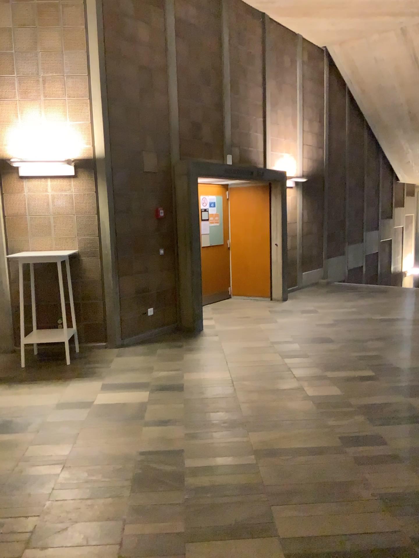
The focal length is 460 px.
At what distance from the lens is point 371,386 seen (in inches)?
159

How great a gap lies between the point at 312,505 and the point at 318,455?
1.71 feet

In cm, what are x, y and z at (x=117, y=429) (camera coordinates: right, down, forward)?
(-66, 114, 336)

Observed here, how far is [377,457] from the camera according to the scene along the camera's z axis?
114 inches

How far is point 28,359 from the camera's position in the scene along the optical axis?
486 centimetres

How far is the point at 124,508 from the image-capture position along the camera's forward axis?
2473 mm

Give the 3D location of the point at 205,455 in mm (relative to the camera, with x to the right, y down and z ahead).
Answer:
(-22, 1176, 2984)

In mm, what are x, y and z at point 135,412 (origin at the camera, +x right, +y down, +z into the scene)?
(-577, 1097, 3654)

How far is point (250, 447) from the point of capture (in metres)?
3.08

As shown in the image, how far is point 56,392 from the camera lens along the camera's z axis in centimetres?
407

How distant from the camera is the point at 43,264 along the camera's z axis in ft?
16.3

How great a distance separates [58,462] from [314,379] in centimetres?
235

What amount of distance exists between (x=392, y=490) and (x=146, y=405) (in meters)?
1.95

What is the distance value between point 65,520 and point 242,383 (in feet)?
7.03

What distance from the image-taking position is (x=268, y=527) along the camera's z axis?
2297mm

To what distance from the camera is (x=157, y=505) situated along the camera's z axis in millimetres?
2486
